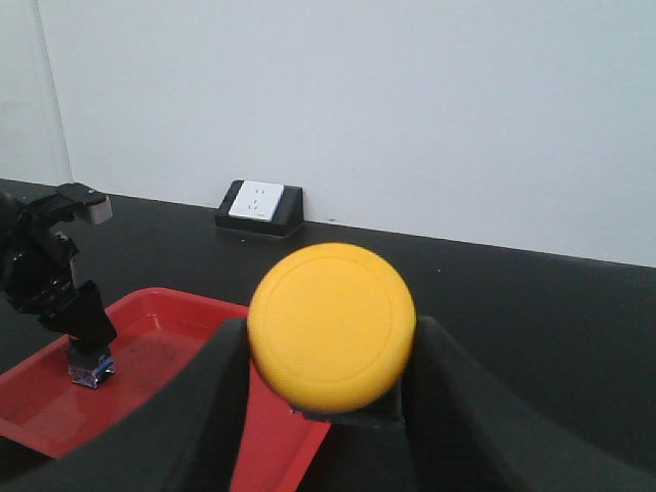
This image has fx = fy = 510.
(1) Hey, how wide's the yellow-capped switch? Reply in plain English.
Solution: Looks like 3.7 cm.
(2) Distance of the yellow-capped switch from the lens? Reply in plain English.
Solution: Maybe 11.0 cm.
